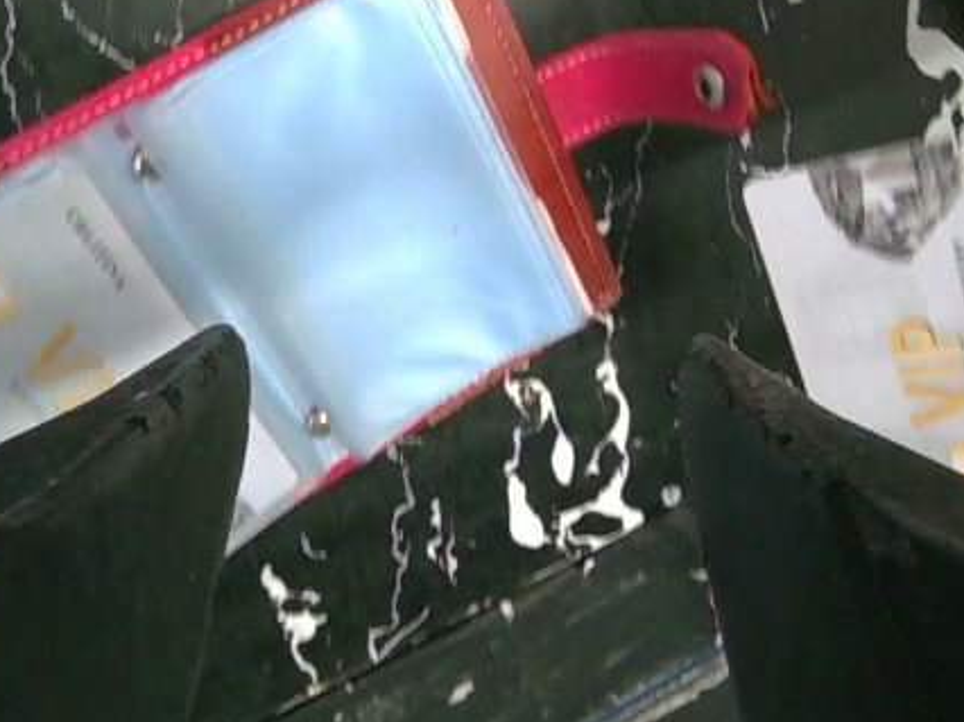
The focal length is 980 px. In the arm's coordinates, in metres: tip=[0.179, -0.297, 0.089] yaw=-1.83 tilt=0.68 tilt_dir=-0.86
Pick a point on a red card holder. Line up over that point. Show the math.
Red card holder: pixel (123, 188)
Going straight down, the gripper lands at: (339, 228)
Gap right in the picture ≈ -0.041 m
Gap up in the picture ≈ 0.013 m
Picture right, in the arm's axes = (cos(yaw), sin(yaw)) = (cos(-1.83), sin(-1.83)) = (-0.256, -0.967)
Picture up, in the arm's axes = (-sin(yaw), cos(yaw)) = (0.967, -0.256)
Move = gap right × picture right + gap up × picture up = -0.041 × (-0.256, -0.967) + 0.013 × (0.967, -0.256) = (0.023, 0.036) m
Goal = tip + move = (0.179, -0.297) + (0.023, 0.036) = (0.202, -0.261) m
Length of the move = √(0.023² + 0.036²) = 0.043 m
Lined up before the move (within 0.02 m)? 0.043 ≥ 0.02, so no
